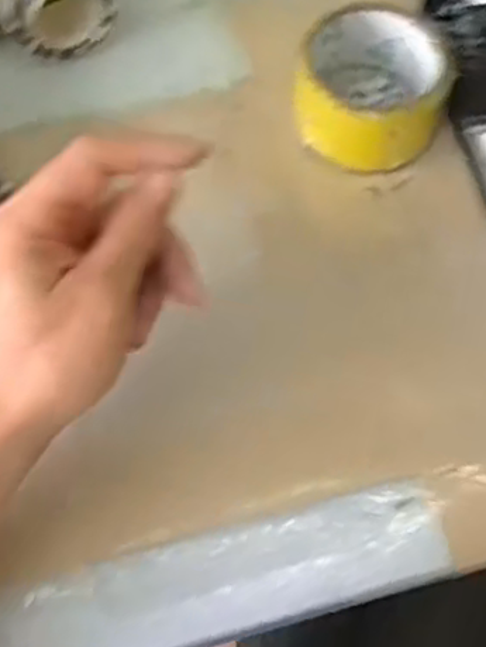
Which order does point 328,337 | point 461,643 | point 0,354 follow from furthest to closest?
1. point 461,643
2. point 328,337
3. point 0,354

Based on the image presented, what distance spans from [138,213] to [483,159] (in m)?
0.24

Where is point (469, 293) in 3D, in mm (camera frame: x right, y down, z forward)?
(126, -16, 498)

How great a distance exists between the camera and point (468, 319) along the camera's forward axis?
49.4cm

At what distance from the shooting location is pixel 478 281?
501mm

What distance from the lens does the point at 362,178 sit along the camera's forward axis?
21.36 inches

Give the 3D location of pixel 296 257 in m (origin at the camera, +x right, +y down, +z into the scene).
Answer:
(0.030, -0.036, 0.508)

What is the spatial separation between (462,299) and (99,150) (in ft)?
0.74

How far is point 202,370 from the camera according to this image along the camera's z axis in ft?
1.55

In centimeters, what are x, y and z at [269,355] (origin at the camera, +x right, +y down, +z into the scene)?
(1.5, 1.8, 48.4)

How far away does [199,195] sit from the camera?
52.2 cm

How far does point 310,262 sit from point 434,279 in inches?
2.75

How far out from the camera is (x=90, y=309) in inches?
14.34

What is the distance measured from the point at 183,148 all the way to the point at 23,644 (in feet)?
0.76

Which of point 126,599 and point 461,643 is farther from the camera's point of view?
point 461,643

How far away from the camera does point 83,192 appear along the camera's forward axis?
374mm

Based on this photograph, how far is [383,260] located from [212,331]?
0.355 feet

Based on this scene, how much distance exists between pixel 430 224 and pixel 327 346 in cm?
9.8

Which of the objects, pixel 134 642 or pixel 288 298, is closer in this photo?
pixel 134 642

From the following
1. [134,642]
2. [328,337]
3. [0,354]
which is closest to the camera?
[0,354]

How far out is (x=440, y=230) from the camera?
1.706ft

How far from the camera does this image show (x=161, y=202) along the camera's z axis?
1.285ft
